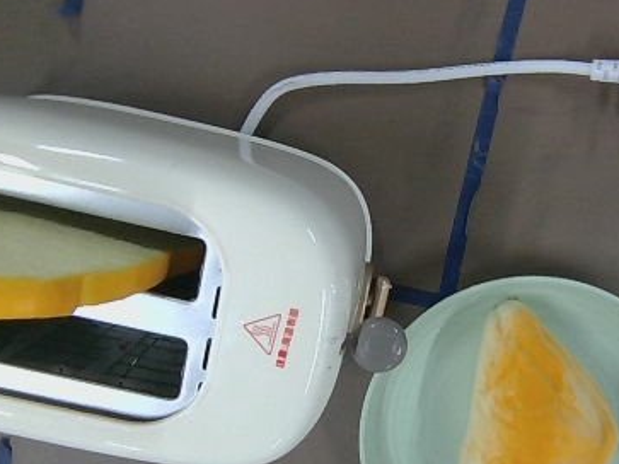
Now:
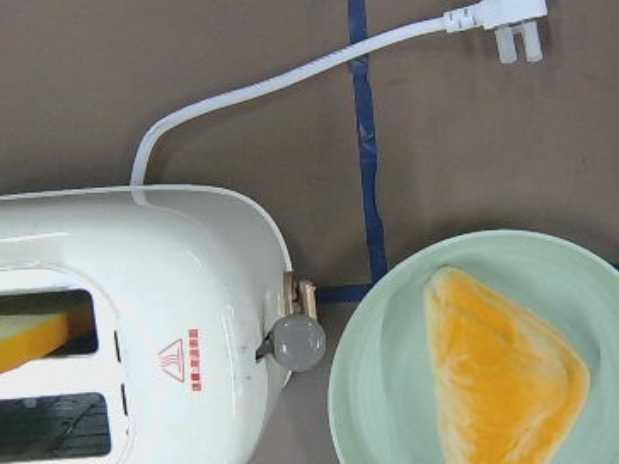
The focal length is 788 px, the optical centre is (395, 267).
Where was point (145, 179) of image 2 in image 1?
[256, 131]
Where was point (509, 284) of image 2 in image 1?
[569, 333]
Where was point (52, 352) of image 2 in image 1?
[151, 288]
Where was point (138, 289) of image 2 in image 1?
[255, 256]
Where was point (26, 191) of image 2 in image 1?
[137, 106]
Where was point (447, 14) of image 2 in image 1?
[596, 62]
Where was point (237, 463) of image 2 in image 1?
[293, 443]
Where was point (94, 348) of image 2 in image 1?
[193, 297]
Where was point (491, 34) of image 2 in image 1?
out of view
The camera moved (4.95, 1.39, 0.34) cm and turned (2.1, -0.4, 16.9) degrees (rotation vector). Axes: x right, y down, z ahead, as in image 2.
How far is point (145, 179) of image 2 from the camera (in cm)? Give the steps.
Same point in image 1: (256, 131)
Lens distortion: small
With the camera's turn undone = (256, 131) rotated by (-2.1, 0.4, -16.9) degrees = (233, 205)
Parallax in x = 233 - 145 = 88 px
Pixels from centre = 233 - 395 = -162 px
Depth = (focal length * move right - pixels from centre * move ahead) / parallax = (788 * 4.95 - (-162) * 0.34) / 88 = (3900.6 - (-55.08)) / 88 = 3955.68 / 88 = 45.0 cm
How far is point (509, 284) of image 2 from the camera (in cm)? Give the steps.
Same point in image 1: (569, 333)
Lens distortion: small
With the camera's turn undone = (569, 333) rotated by (-2.1, 0.4, -16.9) degrees = (591, 307)
Parallax in x = 591 - 509 = 82 px
Pixels from centre = 591 - 395 = 196 px
Depth = (focal length * move right - pixels from centre * move ahead) / parallax = (788 * 4.95 - 196 * 0.34) / 82 = (3900.6 - 66.64) / 82 = 3833.96 / 82 = 46.8 cm
